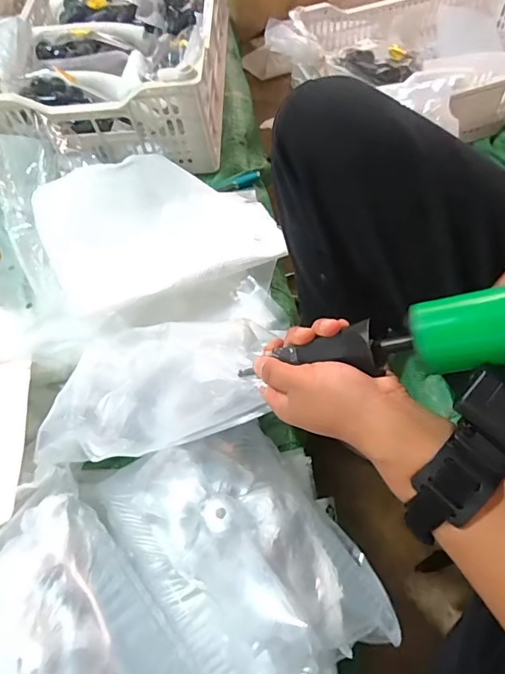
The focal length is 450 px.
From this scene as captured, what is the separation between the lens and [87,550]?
1.413ft

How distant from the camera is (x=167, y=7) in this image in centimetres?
75.6

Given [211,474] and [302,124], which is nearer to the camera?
[302,124]

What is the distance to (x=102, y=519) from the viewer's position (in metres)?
0.45

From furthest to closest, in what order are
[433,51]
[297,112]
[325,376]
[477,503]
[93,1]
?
[433,51]
[93,1]
[297,112]
[325,376]
[477,503]

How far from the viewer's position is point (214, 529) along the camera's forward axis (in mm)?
384

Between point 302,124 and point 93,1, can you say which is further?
point 93,1

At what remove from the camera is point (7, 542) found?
42.1 centimetres

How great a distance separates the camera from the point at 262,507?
414 millimetres

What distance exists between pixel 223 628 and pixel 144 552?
99 mm

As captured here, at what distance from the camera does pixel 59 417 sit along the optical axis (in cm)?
45.6

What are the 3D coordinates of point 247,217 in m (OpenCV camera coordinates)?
(-0.006, -0.170, 0.635)

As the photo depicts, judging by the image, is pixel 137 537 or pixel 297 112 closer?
pixel 297 112

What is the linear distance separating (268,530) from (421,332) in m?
0.22

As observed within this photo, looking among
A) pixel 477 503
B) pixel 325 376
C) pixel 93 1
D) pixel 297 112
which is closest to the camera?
pixel 477 503

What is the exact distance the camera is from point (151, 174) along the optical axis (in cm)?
62.1

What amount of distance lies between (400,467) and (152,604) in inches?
10.27

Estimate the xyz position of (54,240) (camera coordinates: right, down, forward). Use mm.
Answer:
(-256, -126, 590)

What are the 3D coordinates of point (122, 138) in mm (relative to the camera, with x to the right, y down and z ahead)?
(-197, -302, 682)

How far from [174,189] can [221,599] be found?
494 mm

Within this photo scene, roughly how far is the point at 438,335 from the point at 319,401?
8.8 cm

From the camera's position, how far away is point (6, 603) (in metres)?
0.39

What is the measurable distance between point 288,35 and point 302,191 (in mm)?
544
